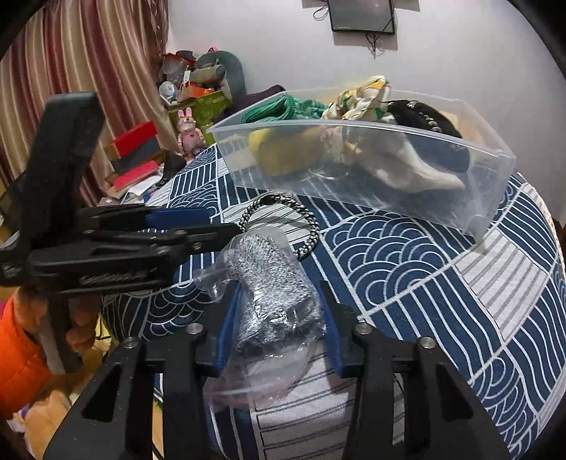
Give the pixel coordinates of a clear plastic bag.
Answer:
[272,301]

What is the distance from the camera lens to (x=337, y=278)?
12.4 centimetres

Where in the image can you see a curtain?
(88,53)

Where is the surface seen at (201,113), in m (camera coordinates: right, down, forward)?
(-0.530, -0.854, 1.307)

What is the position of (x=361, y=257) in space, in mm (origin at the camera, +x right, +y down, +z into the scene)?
(53, 14, 130)

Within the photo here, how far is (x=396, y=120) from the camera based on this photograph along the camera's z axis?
12.4 cm

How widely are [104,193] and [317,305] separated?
5.824 ft

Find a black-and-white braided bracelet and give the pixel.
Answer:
(283, 226)

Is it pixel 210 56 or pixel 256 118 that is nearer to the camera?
pixel 256 118

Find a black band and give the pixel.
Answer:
(425, 117)

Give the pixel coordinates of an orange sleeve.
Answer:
(25, 347)

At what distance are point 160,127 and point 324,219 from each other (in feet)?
5.913

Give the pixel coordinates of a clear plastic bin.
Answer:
[442,184]

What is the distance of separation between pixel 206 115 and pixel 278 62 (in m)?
0.659

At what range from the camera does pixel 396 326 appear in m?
0.094

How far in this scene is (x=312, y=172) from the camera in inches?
6.26

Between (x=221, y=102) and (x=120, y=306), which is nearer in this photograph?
(x=120, y=306)

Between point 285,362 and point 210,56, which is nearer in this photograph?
point 285,362

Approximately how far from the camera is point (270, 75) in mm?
1324

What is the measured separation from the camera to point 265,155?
16.9 centimetres

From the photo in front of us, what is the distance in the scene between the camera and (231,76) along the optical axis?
131.9 cm

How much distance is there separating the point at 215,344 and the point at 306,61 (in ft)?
5.396

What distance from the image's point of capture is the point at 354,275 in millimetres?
122
